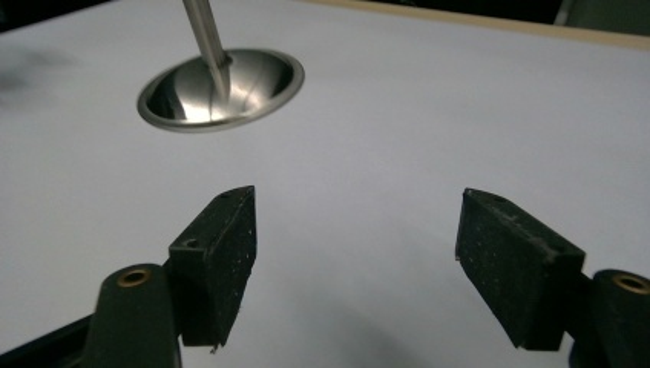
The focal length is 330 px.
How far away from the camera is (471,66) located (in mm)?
287

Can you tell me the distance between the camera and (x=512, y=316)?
7.2 centimetres

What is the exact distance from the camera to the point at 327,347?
0.136 m

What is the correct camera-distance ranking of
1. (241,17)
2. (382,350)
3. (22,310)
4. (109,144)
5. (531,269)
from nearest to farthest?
(531,269)
(382,350)
(22,310)
(109,144)
(241,17)

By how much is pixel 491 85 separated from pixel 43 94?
0.413m

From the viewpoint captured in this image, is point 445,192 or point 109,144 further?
point 109,144

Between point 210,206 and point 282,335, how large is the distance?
82 millimetres

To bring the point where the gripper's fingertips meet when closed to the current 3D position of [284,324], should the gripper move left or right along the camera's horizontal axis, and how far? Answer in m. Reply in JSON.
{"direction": "left", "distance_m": 0.026}

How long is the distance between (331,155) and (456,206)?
83mm

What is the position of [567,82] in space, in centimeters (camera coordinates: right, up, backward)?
(18.8, 7.9, -25.6)

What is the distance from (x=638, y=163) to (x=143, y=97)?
0.359 meters

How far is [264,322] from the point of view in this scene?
0.145 m

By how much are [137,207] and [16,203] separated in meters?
0.087

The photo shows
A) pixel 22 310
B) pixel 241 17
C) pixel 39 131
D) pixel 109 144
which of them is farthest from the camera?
pixel 241 17

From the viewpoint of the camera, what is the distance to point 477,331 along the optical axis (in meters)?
0.134

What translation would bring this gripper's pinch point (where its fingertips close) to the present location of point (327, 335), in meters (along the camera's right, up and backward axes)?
(-0.008, -0.057, -0.026)

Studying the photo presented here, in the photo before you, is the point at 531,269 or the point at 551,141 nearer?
the point at 531,269

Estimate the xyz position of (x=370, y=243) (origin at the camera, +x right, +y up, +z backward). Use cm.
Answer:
(2.3, -3.0, -16.9)

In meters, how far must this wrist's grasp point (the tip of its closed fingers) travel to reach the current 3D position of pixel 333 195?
0.082

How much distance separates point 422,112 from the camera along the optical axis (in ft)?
0.803

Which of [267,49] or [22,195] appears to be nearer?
[22,195]

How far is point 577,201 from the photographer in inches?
6.87

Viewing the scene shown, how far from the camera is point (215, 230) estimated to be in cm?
7.2

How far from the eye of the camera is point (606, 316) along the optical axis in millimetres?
53

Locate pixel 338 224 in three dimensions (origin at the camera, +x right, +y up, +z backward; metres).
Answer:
(0.007, -0.022, -0.179)

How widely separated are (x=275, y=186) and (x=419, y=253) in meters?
0.093

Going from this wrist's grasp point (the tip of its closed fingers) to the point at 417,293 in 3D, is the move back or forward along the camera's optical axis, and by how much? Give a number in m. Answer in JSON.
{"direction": "forward", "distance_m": 0.035}
